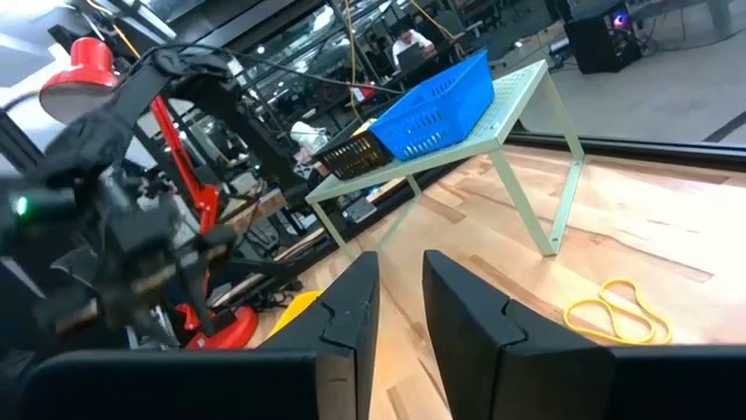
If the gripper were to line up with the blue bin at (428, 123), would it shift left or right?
right
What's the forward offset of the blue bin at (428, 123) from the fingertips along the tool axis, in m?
0.319
